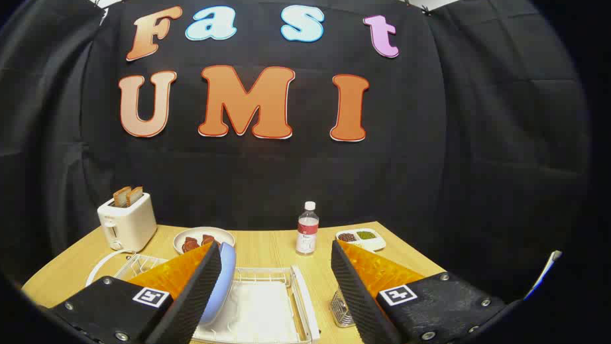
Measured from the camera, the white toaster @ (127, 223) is 41.5 centimeters away.
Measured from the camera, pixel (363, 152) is 84.5 centimeters away.
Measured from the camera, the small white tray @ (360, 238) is 68.9 centimeters away.
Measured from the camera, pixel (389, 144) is 85.9 centimeters away.
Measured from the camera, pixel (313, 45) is 70.9 centimeters away.
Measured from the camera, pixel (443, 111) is 85.5 centimeters away.
